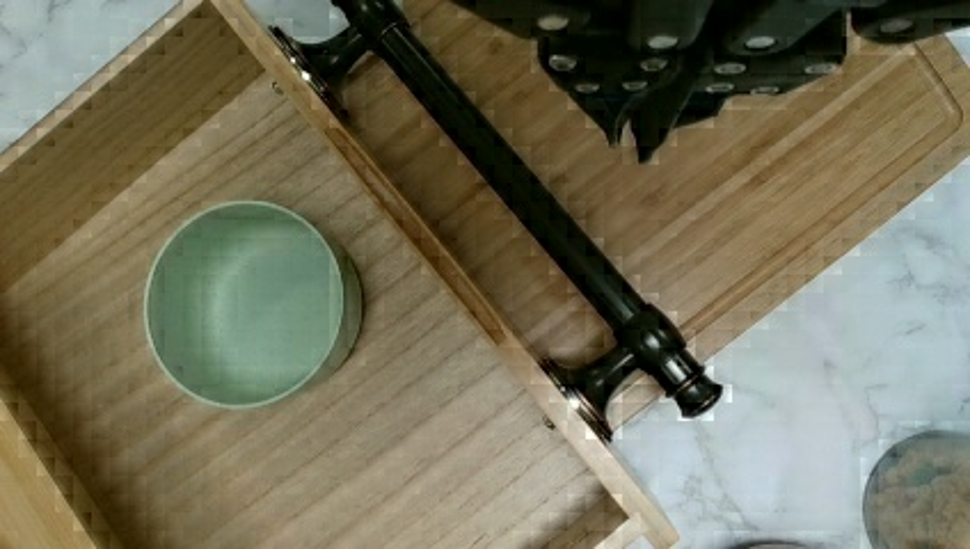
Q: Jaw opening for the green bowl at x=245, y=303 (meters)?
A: 0.112 m
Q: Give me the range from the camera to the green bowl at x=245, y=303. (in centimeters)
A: 41.8 cm
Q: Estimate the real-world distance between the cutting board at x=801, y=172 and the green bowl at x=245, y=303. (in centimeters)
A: 33.8 cm
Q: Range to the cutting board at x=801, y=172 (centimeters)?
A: 42.1 cm
